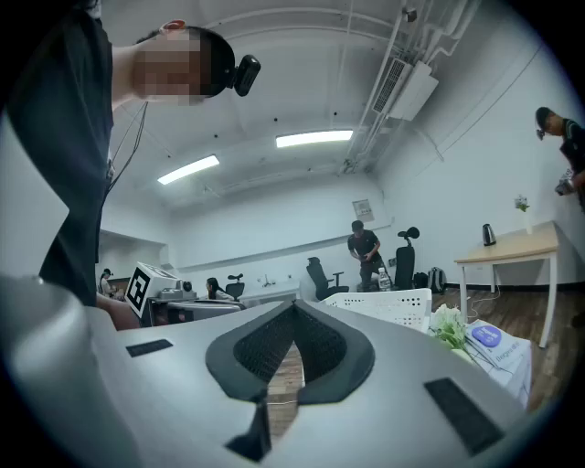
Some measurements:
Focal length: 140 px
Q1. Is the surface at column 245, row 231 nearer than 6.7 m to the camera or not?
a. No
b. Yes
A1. b

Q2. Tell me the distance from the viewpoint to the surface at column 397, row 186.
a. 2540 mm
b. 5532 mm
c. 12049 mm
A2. a

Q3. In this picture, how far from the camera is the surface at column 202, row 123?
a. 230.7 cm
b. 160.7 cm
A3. b

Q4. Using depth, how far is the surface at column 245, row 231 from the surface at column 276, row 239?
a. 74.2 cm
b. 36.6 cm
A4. a

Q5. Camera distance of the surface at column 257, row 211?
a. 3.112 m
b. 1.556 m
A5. a

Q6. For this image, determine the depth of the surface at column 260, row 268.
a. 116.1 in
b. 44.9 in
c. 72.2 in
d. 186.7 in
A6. a

